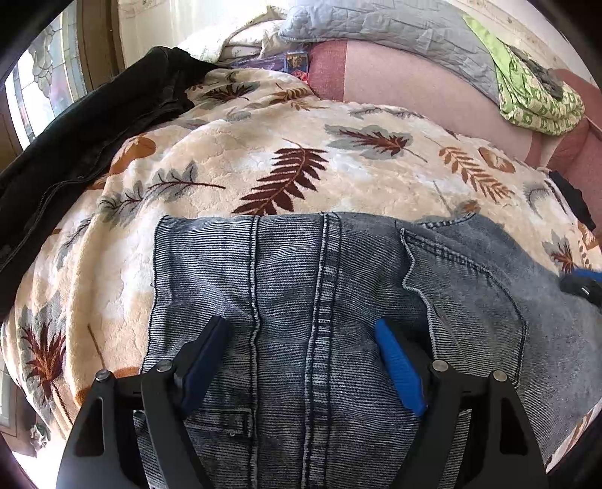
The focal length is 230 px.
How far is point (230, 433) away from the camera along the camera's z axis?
8.0cm

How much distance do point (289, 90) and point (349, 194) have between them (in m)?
0.357

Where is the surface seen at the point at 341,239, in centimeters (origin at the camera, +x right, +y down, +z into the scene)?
(2.1, -1.0, 11.9)

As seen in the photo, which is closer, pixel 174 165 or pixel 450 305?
pixel 450 305

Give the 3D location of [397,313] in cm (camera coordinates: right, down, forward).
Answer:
(5.1, 2.9, 11.1)

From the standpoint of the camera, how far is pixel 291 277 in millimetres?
111

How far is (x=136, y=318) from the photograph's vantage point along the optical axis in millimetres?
120

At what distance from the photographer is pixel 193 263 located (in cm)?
11.9

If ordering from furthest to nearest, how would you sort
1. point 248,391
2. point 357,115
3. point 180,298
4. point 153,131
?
1. point 357,115
2. point 153,131
3. point 180,298
4. point 248,391

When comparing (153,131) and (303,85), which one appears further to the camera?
(303,85)

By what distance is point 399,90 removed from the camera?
42.3cm

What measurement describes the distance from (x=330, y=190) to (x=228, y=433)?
0.690 feet

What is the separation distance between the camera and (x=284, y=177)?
0.226 metres

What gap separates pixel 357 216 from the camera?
0.443 ft

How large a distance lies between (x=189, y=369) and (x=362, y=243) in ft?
0.333

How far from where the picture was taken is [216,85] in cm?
42.9

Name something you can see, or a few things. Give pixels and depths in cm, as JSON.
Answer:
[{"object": "jeans", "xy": [301, 301], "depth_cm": 10.8}]

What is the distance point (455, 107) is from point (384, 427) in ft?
2.233
